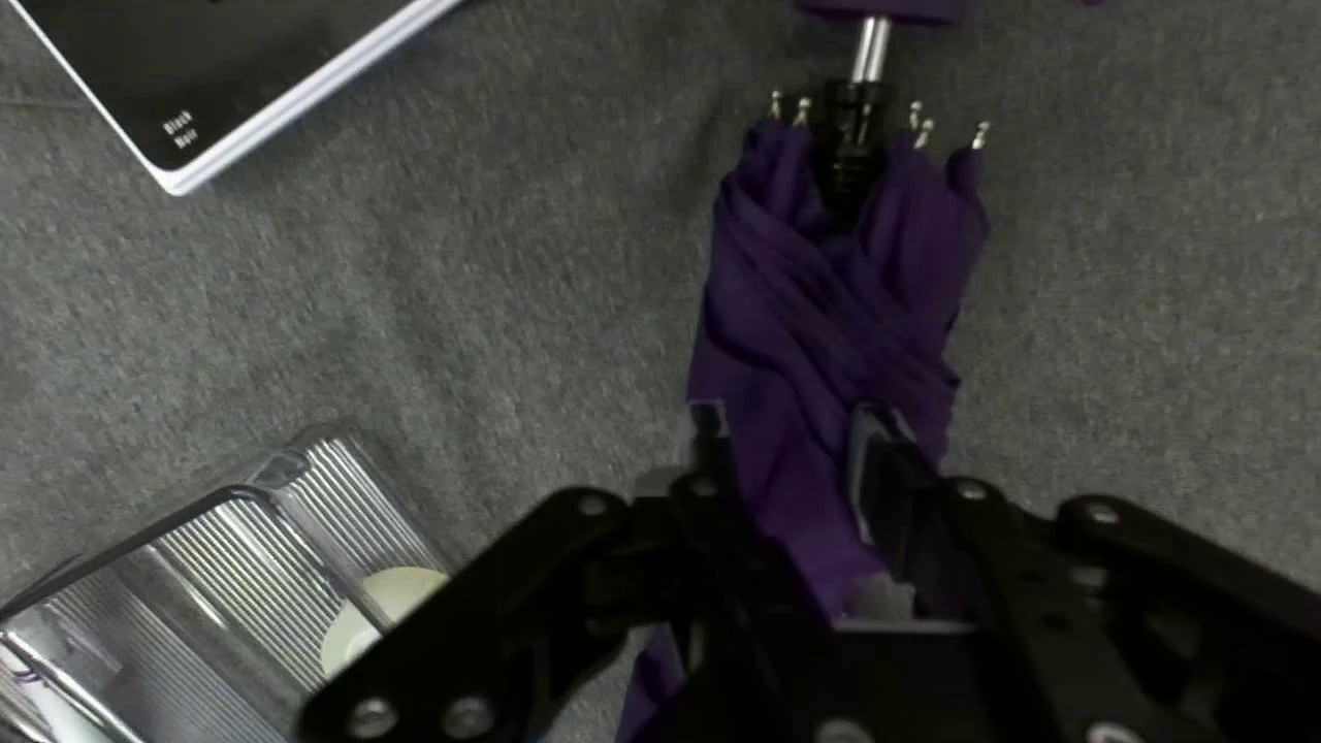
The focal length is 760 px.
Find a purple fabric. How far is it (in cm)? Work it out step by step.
Location: (828, 300)
Opposite edges: (697, 341), (954, 391)
Size in the image = sqrt((954 - 697)^2 + (391 - 341)^2) = 262 px
Actual size ≈ 6.4 cm
Distance = focal length * actual size / size in the image = 760 * 6.4 / 262 = 18.6 cm
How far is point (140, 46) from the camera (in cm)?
18.0
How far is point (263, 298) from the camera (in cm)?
23.0
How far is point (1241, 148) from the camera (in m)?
0.200
